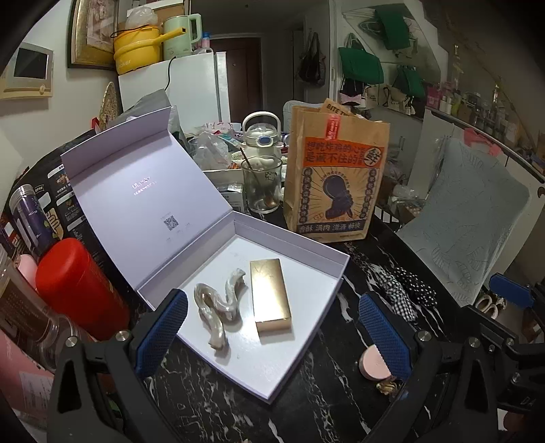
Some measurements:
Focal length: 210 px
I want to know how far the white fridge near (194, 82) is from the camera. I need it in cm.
Looks like 71.6 centimeters.
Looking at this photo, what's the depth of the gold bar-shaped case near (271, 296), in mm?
Somewhere near 258 millimeters.
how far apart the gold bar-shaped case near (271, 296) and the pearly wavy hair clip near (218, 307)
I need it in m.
It's about 0.070 meters.
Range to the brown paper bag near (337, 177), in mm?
The brown paper bag near (337, 177) sits about 309 millimeters away.
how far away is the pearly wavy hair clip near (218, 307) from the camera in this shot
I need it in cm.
I'd say 25.0 centimeters.
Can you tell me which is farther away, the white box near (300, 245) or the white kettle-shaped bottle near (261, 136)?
Looks like the white kettle-shaped bottle.
